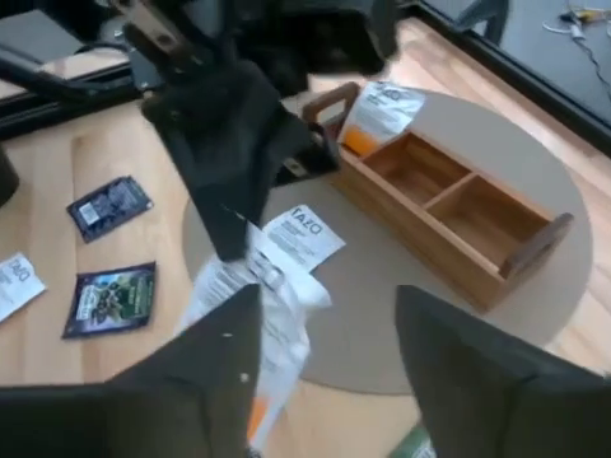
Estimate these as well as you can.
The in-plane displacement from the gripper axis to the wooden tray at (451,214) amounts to 127 millimeters right and 58 millimeters down.
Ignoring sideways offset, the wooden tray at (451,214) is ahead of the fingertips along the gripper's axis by 251 millimeters.
